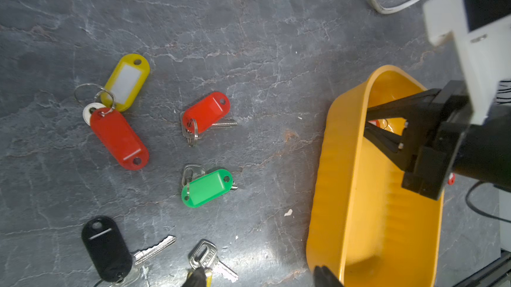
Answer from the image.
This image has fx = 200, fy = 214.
What is the camera-frame offset (left/right, up/down, forward/back) of the red-tagged key seen at (112, 128) relative to the yellow tag seen at (125, 82)? (Unit: cm) Positive means left and down and forward.
[0.6, 3.5, -0.6]
For moving the black-tagged key seen at (112, 258) to the yellow tag, state the direction in the image: up or down.
up
